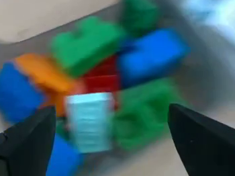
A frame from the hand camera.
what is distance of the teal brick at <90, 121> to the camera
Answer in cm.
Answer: around 18.6 centimetres
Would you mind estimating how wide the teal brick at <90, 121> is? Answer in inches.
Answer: around 1.5 inches
